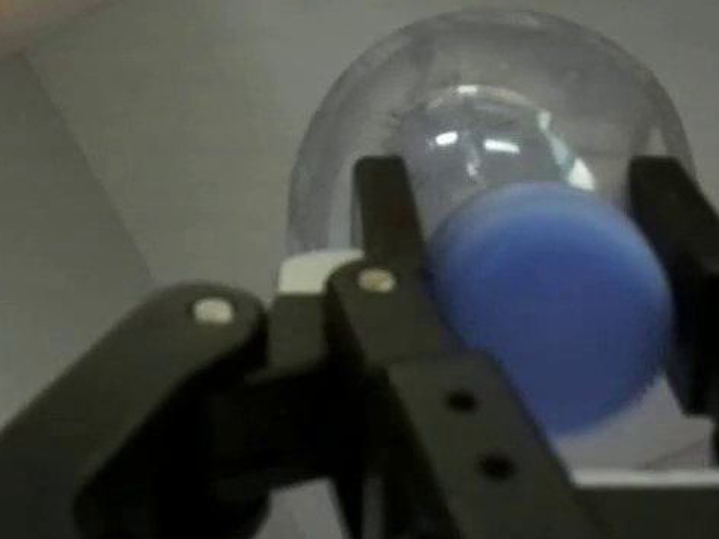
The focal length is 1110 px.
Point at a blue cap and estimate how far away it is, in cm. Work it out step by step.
Pixel: (553, 311)
Edges: (475, 200), (645, 391)
Size in the image = sqrt((645 - 475)^2 + (391 - 200)^2) = 256 px
True size: about 3.2 cm
Depth = focal length * true size / size in the image = 1110 * 3.2 / 256 = 13.9 cm
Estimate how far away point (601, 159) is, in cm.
17.0
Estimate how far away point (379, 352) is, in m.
0.11
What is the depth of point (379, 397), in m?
0.10
